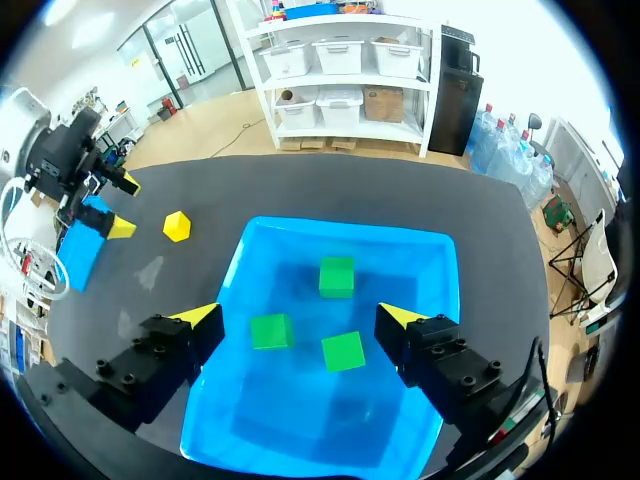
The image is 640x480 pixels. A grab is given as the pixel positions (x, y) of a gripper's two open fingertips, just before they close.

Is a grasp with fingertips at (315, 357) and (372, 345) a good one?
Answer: Yes

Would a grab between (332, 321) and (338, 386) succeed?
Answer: Yes

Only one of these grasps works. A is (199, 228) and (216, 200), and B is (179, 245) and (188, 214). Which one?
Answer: B

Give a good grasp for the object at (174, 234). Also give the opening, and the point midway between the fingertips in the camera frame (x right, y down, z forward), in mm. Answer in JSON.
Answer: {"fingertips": [[173, 244], [189, 215]], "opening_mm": 53, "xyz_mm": [-191, -5, 280]}

